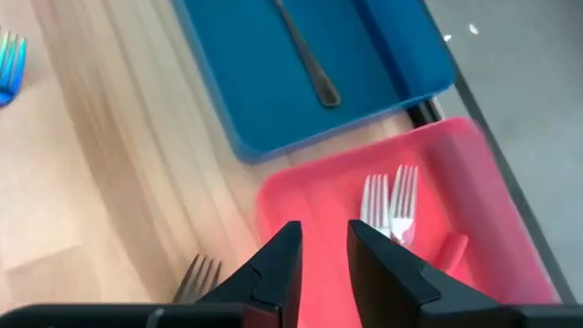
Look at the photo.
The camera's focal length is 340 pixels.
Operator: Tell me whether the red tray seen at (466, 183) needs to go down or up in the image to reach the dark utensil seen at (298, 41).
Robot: up
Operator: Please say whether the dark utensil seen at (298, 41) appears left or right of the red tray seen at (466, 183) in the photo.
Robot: left
